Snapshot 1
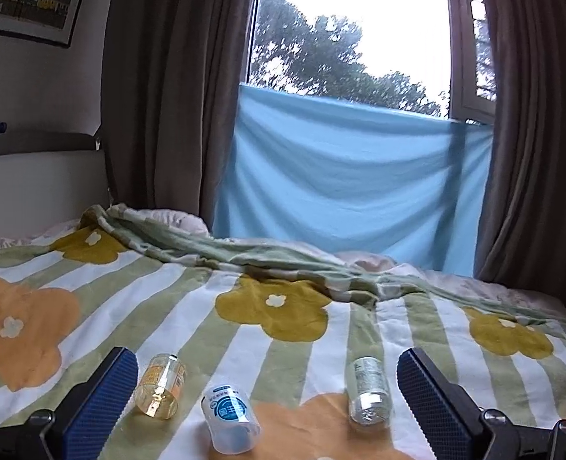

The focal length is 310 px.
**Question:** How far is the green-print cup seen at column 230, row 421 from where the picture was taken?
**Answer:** As far as I can tell, the green-print cup seen at column 230, row 421 is 0.282 m from the camera.

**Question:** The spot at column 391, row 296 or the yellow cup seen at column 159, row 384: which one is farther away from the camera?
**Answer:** Comparing how far the spot at column 391, row 296 and the yellow cup seen at column 159, row 384 are from the camera, the farther is the spot at column 391, row 296.

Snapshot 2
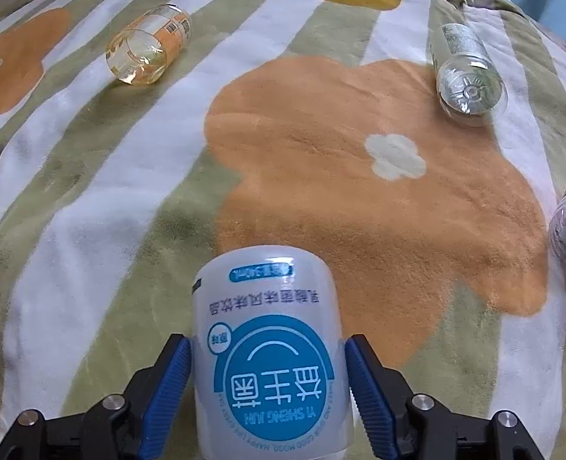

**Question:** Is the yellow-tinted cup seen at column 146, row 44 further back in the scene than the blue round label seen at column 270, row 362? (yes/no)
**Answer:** Yes.

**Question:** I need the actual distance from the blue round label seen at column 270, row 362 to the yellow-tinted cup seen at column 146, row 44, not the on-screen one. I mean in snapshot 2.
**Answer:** A straight line from the blue round label seen at column 270, row 362 to the yellow-tinted cup seen at column 146, row 44 would be 0.263 m long.

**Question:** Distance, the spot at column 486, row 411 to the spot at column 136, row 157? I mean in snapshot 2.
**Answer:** A string stretched from the spot at column 486, row 411 to the spot at column 136, row 157 would measure 0.259 m.

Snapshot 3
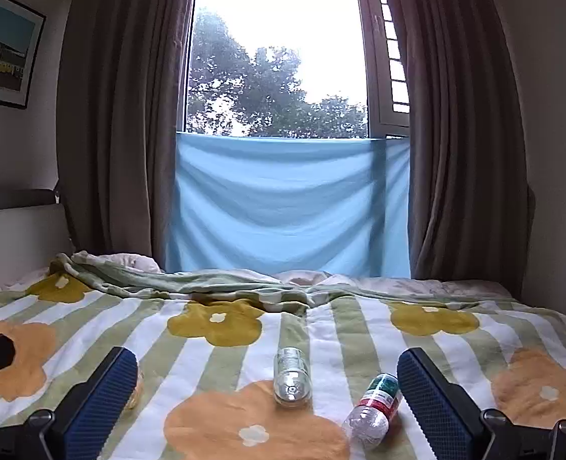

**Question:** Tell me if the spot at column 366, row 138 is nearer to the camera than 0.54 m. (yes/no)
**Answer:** No.

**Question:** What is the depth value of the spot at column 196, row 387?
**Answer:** From the lens, the spot at column 196, row 387 is about 0.479 m away.

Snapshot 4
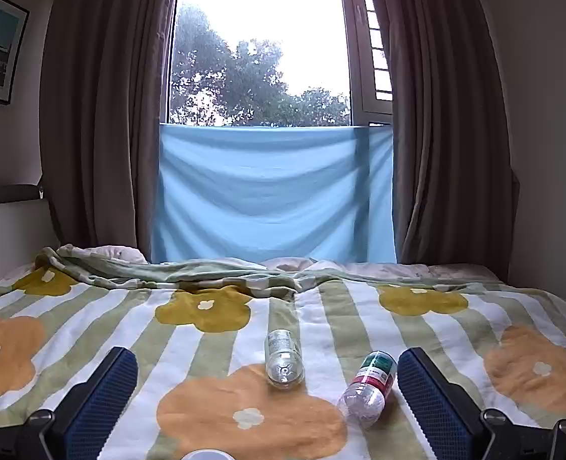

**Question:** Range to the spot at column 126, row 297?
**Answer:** From where the picture was taken, the spot at column 126, row 297 is about 0.743 m away.

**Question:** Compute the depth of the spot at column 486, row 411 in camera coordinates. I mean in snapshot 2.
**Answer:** Along the camera's viewing axis, the spot at column 486, row 411 is 0.113 m out.

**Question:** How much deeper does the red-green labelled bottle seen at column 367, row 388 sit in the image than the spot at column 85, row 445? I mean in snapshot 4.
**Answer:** The front-to-back separation from the spot at column 85, row 445 back to the red-green labelled bottle seen at column 367, row 388 is 0.308 m.

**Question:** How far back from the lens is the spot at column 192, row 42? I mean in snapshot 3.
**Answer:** In camera coordinates, the spot at column 192, row 42 has a depth of 1.235 m.

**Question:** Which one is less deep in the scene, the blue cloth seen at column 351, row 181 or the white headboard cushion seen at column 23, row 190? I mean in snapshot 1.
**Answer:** Of the two, the blue cloth seen at column 351, row 181 and the white headboard cushion seen at column 23, row 190, the one nearest the camera is the white headboard cushion.

